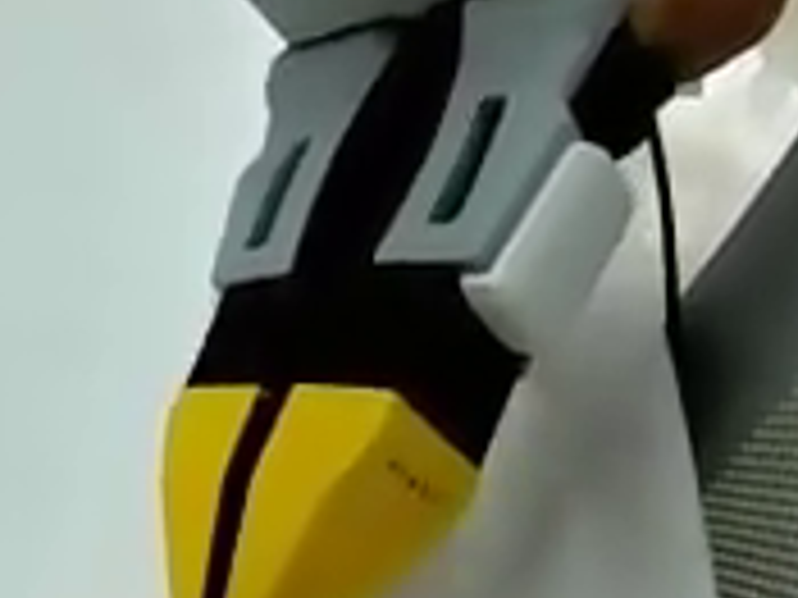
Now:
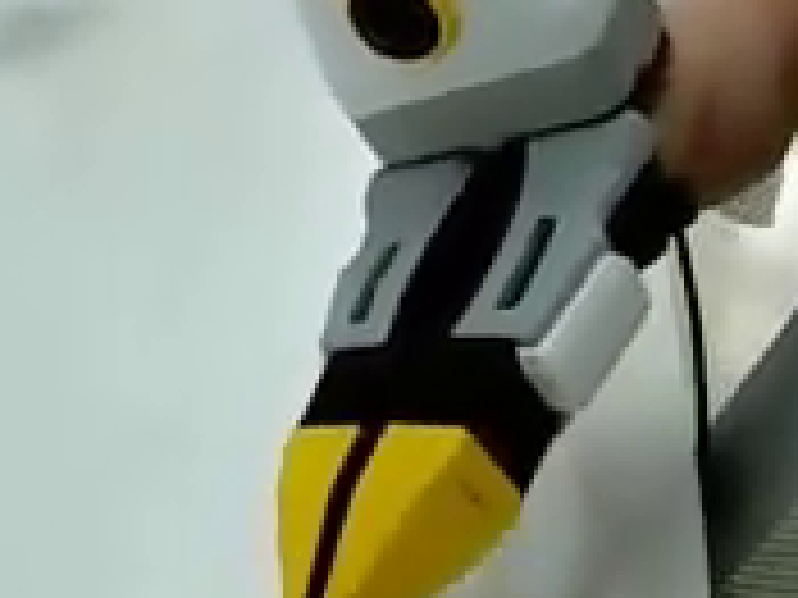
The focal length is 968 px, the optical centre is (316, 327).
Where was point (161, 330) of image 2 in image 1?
[18, 218]
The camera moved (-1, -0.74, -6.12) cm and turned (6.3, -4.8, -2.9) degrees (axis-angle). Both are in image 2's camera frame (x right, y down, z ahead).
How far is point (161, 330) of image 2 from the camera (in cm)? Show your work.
Same point in image 1: (18, 218)
Lens distortion: too large to triangulate
Estimated depth ≈ 37.9 cm
